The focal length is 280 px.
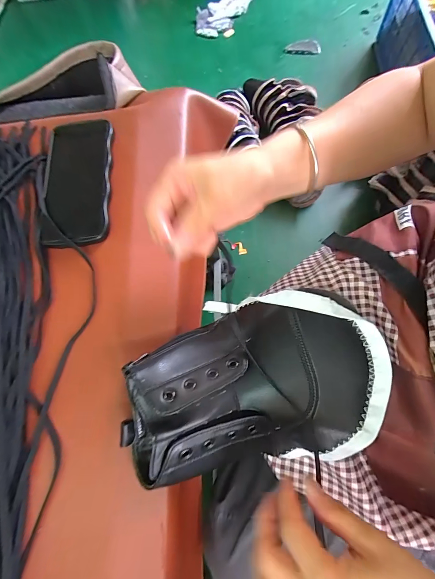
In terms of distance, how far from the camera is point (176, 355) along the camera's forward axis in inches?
10.04

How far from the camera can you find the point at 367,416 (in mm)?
245

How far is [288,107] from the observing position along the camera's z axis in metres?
1.080

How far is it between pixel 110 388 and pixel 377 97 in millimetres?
370

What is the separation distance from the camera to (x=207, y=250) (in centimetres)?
24.5

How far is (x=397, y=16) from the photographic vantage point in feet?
3.849

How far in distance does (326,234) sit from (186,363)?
3.043ft

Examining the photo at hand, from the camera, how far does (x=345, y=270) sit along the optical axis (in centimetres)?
29.8

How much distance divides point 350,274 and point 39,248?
1.106ft

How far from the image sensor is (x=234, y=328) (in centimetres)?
28.8

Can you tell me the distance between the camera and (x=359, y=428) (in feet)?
0.794

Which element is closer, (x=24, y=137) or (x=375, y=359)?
(x=375, y=359)

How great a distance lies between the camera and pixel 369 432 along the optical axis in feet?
0.791

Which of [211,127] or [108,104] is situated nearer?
[108,104]

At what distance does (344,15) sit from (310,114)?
0.911 m

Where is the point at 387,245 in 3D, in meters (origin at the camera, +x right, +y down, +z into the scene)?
(0.198, -0.052, 0.324)

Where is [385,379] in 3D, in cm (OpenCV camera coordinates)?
(14.7, 7.9, 24.5)

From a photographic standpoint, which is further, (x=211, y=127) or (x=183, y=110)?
(x=211, y=127)

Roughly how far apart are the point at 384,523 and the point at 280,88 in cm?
132.0

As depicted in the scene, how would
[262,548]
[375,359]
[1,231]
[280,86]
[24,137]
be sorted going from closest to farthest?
[262,548]
[375,359]
[1,231]
[24,137]
[280,86]

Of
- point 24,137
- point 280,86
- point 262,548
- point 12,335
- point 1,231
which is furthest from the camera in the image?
point 280,86

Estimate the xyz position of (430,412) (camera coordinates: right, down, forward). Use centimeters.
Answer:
(19.7, 11.4, 25.8)

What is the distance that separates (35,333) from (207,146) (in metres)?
0.379
